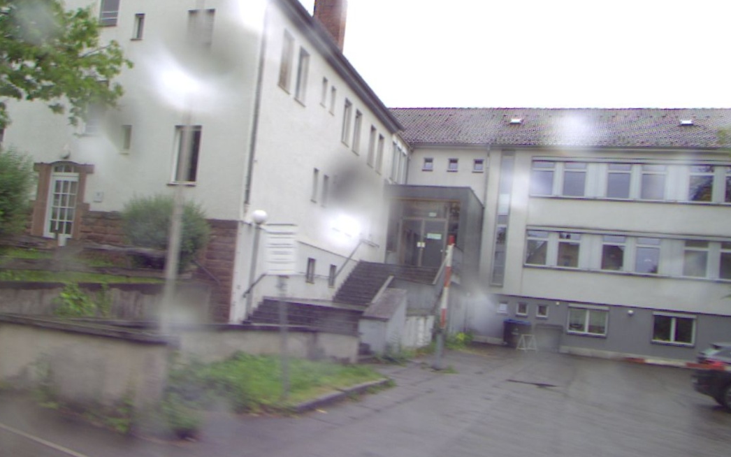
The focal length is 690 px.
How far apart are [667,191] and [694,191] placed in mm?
5606

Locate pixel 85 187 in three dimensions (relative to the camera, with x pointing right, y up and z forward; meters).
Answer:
(-8.29, 1.18, 19.91)

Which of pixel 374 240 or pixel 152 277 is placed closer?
pixel 152 277

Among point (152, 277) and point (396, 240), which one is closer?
point (152, 277)

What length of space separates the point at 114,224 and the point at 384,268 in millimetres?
12116

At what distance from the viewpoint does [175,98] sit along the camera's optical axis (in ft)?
63.8

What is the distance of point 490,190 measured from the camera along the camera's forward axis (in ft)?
117

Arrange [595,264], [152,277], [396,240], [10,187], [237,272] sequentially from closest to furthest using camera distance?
[10,187]
[152,277]
[237,272]
[595,264]
[396,240]

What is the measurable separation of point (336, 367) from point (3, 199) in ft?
20.3

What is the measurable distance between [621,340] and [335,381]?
2593 centimetres

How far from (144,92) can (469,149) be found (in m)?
20.2

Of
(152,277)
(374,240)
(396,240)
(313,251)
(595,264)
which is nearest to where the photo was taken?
(152,277)

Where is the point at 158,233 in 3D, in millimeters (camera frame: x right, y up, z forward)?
(-4894, -97, 15964)

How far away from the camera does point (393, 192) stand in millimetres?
31911

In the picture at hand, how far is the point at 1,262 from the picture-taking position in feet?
35.1

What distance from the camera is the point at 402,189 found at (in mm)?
31824

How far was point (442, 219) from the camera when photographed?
119 feet

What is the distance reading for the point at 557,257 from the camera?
113 ft

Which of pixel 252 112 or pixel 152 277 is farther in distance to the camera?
pixel 252 112

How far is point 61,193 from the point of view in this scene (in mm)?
20511

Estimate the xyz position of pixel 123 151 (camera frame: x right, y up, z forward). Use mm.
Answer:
(-7126, 2177, 19906)

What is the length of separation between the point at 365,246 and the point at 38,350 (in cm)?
2333

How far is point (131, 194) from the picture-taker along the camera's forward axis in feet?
63.9
